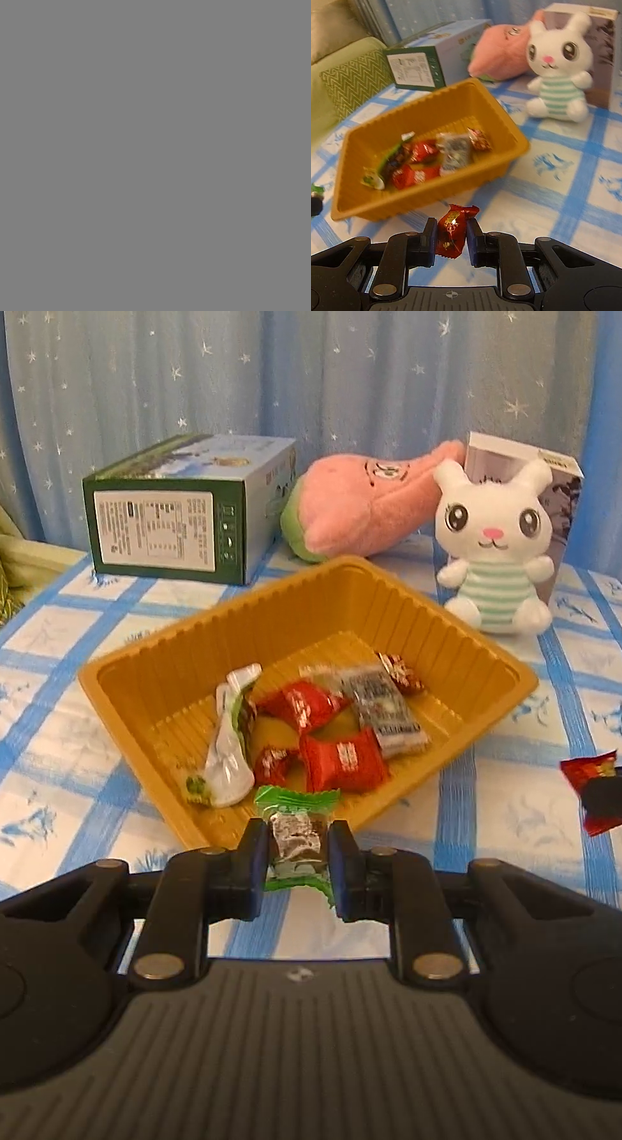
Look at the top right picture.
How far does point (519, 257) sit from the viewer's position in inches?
2.94

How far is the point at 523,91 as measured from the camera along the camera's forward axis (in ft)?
1.598

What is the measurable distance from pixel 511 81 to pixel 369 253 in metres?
0.523

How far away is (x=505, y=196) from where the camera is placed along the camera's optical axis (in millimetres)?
303

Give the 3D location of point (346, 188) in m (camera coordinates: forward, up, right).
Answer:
(0.311, -0.048, -0.181)

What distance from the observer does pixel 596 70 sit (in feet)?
1.155

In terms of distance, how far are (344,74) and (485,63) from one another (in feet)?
3.259

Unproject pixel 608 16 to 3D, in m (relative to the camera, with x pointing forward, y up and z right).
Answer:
(0.275, 0.234, 0.240)

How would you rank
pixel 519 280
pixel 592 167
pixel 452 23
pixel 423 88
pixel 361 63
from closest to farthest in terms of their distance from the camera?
1. pixel 519 280
2. pixel 592 167
3. pixel 423 88
4. pixel 452 23
5. pixel 361 63

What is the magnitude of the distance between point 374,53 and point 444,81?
0.930 m

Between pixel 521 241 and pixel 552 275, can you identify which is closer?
pixel 552 275

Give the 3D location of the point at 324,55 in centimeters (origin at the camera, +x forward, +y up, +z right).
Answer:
(113.4, 64.4, -87.0)

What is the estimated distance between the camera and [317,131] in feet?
4.004

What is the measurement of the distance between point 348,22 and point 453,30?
1.132m

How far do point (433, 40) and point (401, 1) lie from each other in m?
0.855

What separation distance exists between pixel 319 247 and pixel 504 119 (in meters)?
0.352

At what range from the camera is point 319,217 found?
34.5 cm

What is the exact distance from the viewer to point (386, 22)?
1210 millimetres

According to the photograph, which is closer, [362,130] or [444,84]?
[362,130]

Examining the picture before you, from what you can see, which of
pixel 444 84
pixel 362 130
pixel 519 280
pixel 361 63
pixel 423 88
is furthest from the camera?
pixel 361 63

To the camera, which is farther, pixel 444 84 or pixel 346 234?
pixel 444 84

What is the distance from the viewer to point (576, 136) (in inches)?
13.79

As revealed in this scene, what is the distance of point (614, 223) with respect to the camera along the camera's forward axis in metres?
0.233
